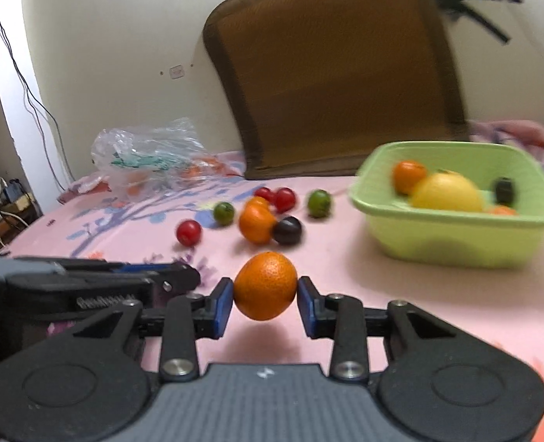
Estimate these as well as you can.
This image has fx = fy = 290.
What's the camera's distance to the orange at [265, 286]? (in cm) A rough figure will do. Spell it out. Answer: Fourteen centimetres
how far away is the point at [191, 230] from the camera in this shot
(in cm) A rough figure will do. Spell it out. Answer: Thirty centimetres
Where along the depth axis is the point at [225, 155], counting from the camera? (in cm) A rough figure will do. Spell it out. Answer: Fifty-five centimetres
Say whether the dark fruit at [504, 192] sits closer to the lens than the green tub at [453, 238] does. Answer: No
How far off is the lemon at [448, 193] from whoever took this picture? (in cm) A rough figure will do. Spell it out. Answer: Eighteen centimetres
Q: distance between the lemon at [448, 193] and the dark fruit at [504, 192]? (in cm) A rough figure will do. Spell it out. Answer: Eleven centimetres
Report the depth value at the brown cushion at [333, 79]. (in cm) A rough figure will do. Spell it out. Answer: Forty centimetres
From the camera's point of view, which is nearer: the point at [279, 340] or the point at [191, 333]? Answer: The point at [191, 333]
